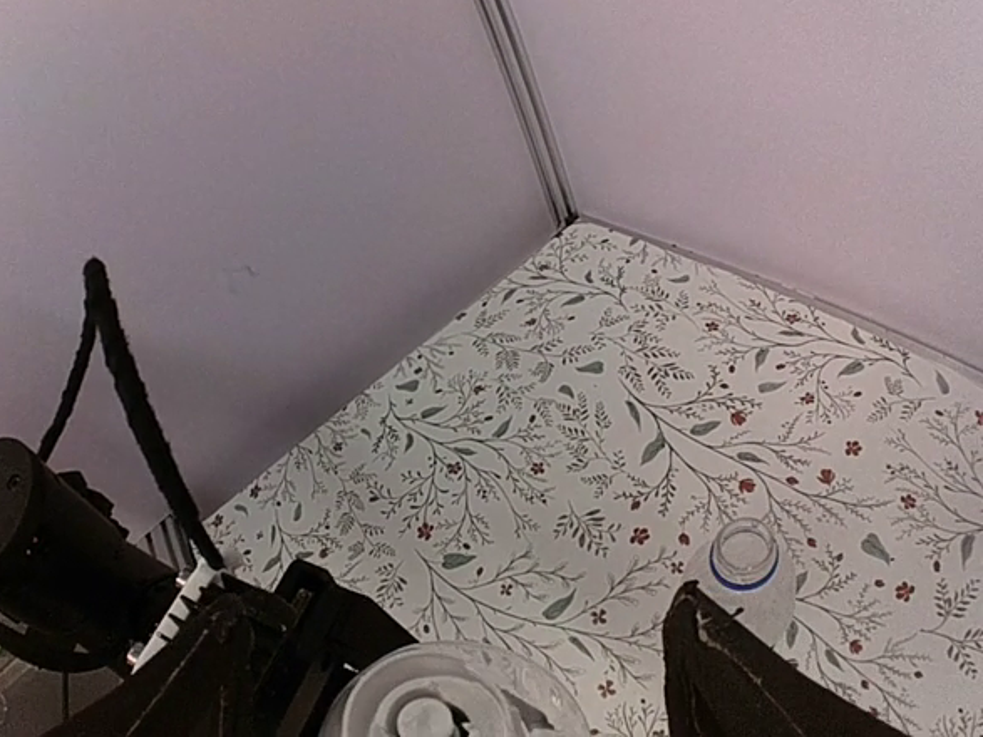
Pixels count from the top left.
The fingertips will meet the whitish cap seen at 431,707 after a gripper-frame move of 0.005 m to the left, 0.007 m down and 0.014 m back.
